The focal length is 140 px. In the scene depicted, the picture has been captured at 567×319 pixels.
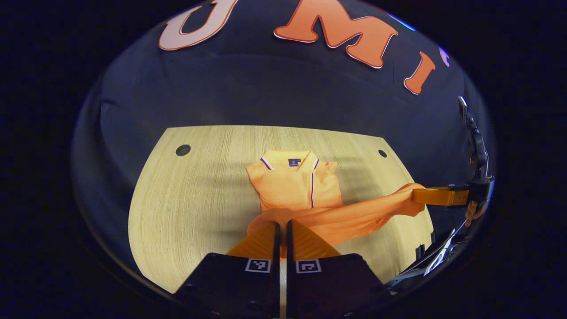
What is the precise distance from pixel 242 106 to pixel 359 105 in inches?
16.81

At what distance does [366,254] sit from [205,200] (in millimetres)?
444

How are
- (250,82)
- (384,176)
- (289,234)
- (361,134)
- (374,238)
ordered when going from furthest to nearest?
(361,134)
(384,176)
(250,82)
(374,238)
(289,234)

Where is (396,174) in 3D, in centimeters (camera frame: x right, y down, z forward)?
(48.5, 5.2, 46.5)

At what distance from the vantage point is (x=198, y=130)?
1.606ft

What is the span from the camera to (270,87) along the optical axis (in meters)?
0.369

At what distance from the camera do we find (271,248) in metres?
0.091

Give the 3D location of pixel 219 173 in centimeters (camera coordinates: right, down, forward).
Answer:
(-18.0, 3.3, 37.3)

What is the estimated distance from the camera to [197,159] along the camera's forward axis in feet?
1.295

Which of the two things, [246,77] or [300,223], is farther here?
[246,77]

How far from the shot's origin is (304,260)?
68 millimetres

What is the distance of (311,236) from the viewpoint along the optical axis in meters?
0.108

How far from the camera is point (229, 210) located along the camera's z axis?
30.3 centimetres

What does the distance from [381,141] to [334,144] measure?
0.359 metres

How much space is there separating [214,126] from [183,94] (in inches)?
8.30

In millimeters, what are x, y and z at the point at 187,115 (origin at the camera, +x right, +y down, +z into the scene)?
(-371, -212, 429)

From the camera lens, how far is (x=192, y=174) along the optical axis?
1.153ft

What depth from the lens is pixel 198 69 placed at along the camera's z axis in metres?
0.286

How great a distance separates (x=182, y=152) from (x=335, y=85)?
1.880 feet

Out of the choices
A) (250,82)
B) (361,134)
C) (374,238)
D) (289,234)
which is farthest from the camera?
(361,134)

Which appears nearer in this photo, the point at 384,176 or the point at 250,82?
the point at 250,82

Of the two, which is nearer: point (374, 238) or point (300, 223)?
point (300, 223)

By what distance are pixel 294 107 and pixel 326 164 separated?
0.244 metres
